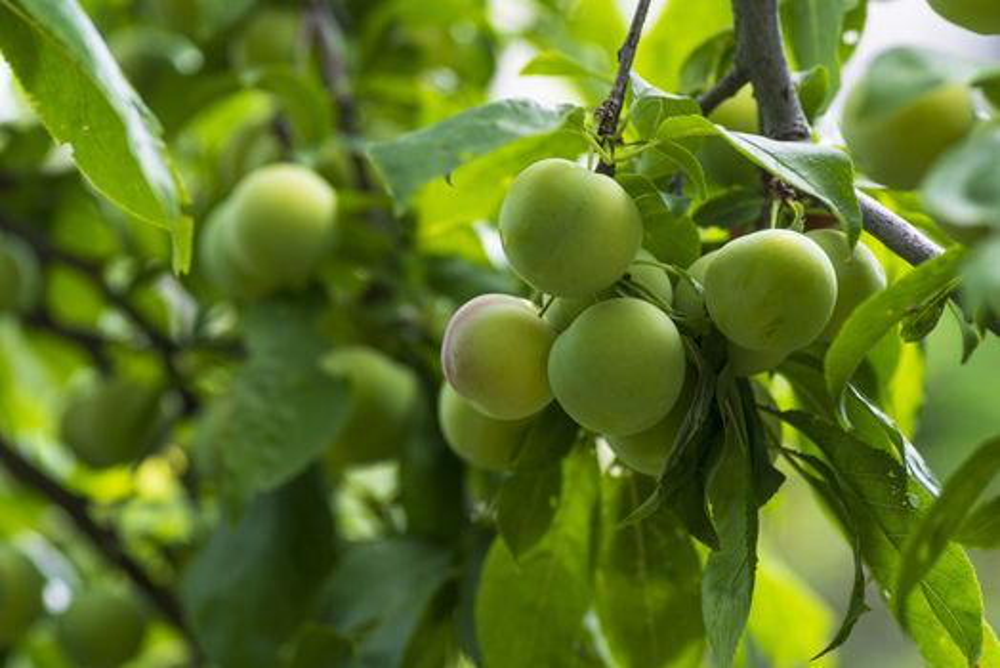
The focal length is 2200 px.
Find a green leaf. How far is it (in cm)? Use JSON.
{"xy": [462, 142], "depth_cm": 64.2}
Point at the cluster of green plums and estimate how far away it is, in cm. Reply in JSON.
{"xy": [626, 319], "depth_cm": 58.9}
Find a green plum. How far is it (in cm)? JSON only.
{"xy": [569, 228], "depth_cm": 57.7}
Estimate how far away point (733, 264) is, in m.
0.59
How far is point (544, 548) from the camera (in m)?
0.71
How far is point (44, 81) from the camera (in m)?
0.63
